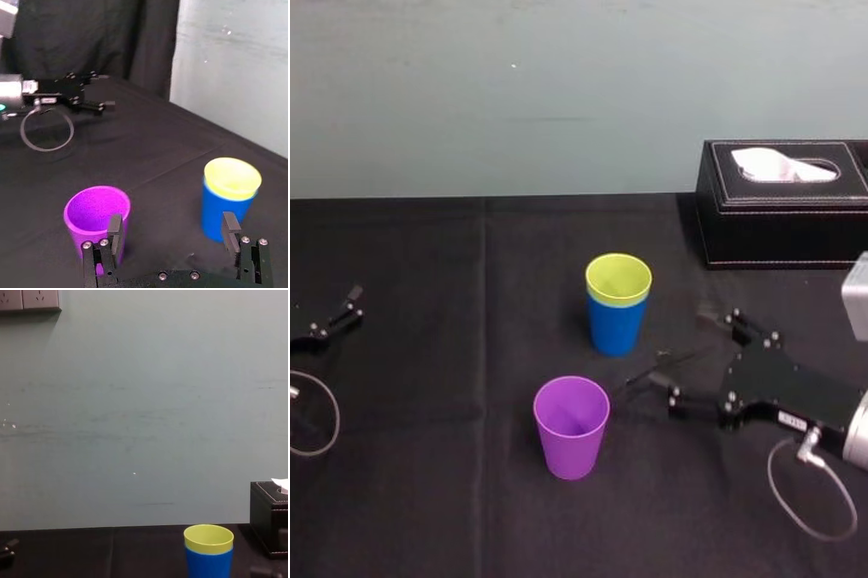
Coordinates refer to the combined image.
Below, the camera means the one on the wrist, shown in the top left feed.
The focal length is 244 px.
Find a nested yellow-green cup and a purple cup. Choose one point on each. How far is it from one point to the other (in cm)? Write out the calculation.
Nested yellow-green cup: at (233, 178), depth: about 28.6 cm
Purple cup: at (96, 216), depth: about 28.1 cm
Offset across the image: about 16.6 cm
Depth offset = 28.6 - 28.1 = 0.5 cm
Total distance = sqrt(offset across the image^2 + depth offset^2) = sqrt(16.6^2 + 0.5^2) = 16.6 cm
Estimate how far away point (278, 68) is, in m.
0.702
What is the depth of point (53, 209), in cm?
34.4
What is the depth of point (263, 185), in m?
0.415
